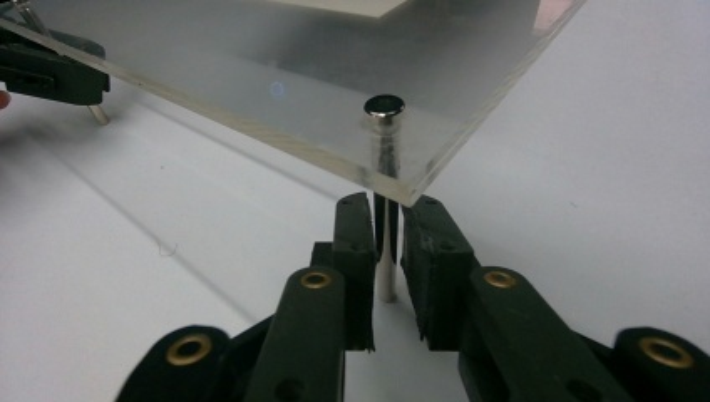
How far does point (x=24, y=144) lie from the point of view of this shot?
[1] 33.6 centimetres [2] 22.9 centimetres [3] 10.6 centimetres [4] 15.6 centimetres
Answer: [2]
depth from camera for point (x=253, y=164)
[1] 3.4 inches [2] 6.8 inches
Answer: [2]
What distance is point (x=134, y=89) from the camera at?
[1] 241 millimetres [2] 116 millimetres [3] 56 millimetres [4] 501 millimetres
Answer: [1]
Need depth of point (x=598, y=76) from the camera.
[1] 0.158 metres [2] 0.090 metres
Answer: [1]
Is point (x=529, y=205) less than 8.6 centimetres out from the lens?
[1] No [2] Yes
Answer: [1]
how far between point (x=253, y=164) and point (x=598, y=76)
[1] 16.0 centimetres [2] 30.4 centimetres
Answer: [1]
